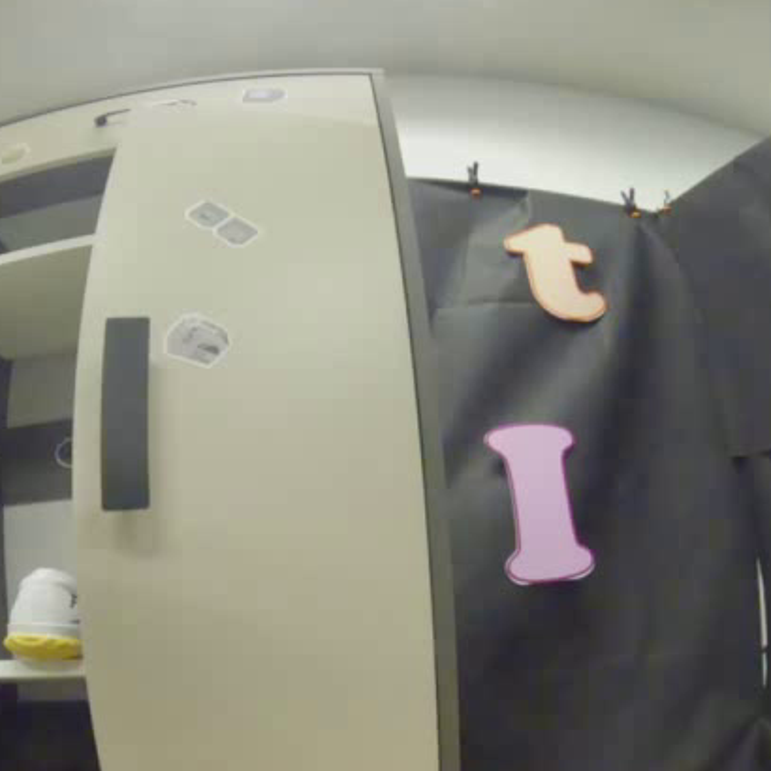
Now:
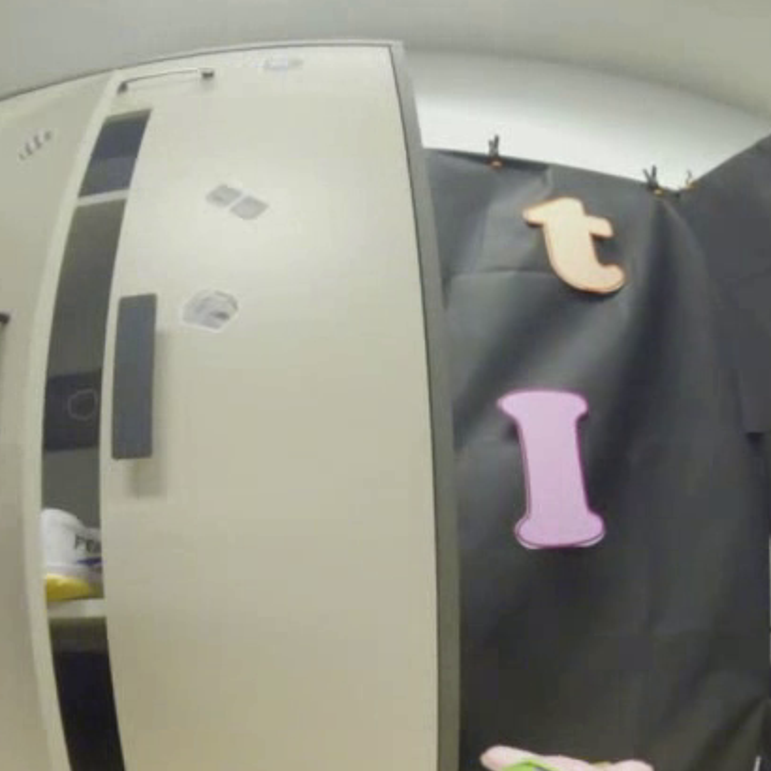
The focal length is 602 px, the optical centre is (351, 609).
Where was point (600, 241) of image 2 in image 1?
[580, 268]
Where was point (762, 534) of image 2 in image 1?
[750, 558]
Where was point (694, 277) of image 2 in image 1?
[675, 300]
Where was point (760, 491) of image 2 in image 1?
[747, 514]
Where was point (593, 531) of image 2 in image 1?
[582, 564]
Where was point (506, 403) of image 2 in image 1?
[493, 438]
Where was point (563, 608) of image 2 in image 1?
[556, 639]
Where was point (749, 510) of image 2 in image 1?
[736, 533]
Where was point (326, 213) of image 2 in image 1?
[312, 257]
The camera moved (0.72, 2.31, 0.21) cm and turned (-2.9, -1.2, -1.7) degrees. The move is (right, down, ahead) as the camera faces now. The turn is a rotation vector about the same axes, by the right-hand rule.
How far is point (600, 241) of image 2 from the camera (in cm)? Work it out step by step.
Match in image 1: (580, 268)
Lens distortion: too large to triangulate
Depth ≈ 91.7 cm
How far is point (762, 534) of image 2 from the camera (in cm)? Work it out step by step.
Match in image 1: (750, 558)
Lens distortion: too large to triangulate
Depth ≈ 94.3 cm
